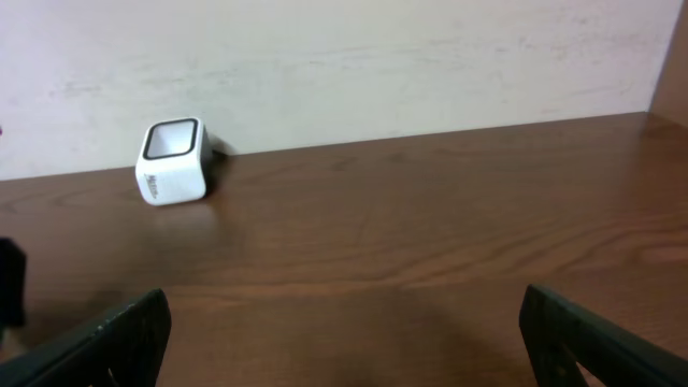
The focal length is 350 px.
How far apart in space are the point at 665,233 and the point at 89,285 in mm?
580

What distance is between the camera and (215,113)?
57.3 cm

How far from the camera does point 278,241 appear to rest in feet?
1.284

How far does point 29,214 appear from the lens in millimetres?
512

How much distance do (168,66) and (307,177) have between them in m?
0.281

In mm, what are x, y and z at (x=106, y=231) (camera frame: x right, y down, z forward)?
(-303, 51, 448)

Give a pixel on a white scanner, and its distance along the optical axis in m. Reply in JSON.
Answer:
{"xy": [172, 161], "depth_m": 0.463}

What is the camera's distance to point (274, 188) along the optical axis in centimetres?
49.4

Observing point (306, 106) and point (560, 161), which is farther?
point (306, 106)

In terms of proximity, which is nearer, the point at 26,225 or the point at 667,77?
the point at 26,225

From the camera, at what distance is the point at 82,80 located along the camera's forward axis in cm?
54.3

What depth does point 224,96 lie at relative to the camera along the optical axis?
22.01 inches

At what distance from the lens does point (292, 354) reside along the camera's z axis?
269 millimetres

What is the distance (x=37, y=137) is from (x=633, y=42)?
0.976 m

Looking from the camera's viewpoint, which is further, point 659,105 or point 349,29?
point 659,105

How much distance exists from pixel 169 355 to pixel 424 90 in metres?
0.489

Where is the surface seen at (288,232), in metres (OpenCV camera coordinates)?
(-0.060, 0.047, 0.403)

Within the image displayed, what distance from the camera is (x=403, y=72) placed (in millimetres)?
546

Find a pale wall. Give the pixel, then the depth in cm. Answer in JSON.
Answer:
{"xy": [344, 65], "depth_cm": 53.8}
